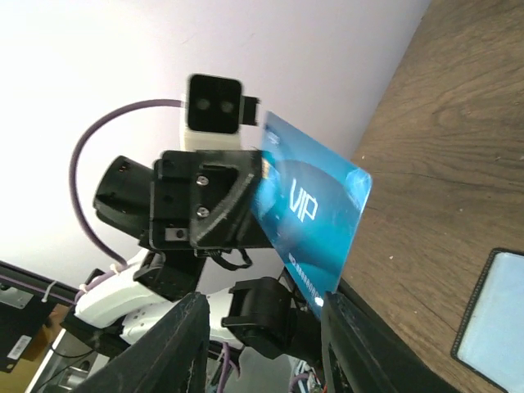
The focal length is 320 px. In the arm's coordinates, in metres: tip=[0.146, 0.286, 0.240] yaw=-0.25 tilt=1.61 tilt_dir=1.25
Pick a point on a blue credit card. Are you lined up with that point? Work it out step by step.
Blue credit card: at (312, 194)
Spot straight below the gripper: right of the picture
Gap right in the picture: about 0.031 m (measured parallel to the ground, though from here the point appears left of the landing spot)
Gap up in the picture: about 0.029 m
Picture right, in the arm's axes = (cos(yaw), sin(yaw)) = (cos(-0.25), sin(-0.25)) = (0.969, -0.247)
Picture up, in the arm's axes = (-sin(yaw), cos(yaw)) = (0.247, 0.969)
Move = gap right * picture right + gap up * picture up = 0.031 * (0.969, -0.247) + 0.029 * (0.247, 0.969) = (0.037, 0.020) m
New position = tip + move = (0.146, 0.286) + (0.037, 0.020) = (0.183, 0.306) m
Distance to move = sqrt(0.037^2 + 0.020^2) = 0.042 m
Lined up (within 0.02 m)? 0.042 >= 0.02, so no
